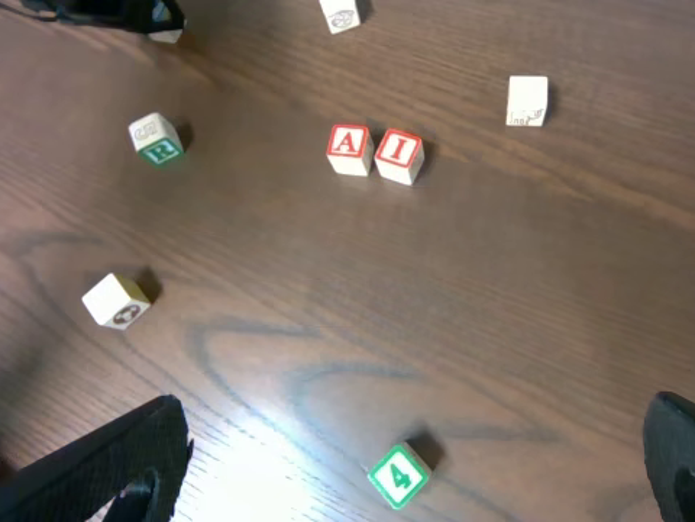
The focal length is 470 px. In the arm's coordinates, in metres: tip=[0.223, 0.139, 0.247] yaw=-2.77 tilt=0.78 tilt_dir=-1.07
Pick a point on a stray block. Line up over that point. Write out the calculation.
Stray block: at (401, 154)
Where the gripper would land: (454, 429)
Error right in the image: about -0.035 m
Error up in the image: about 0.205 m
Image right, in the arm's axes = (cos(yaw), sin(yaw)) = (cos(-2.77), sin(-2.77)) = (-0.932, -0.363)
Image up, in the arm's axes = (-sin(yaw), cos(yaw)) = (0.363, -0.932)
Move = error right * image right + error up * image up = -0.035 * (-0.932, -0.363) + 0.205 * (0.363, -0.932) = (0.107, -0.178) m
Target = tip + move = (0.223, 0.139) + (0.107, -0.178) = (0.330, -0.039) m
Distance to move = sqrt(0.107^2 + (-0.178)^2) = 0.208 m
Already lined up (within 0.02 m)? 0.208 >= 0.02, so no
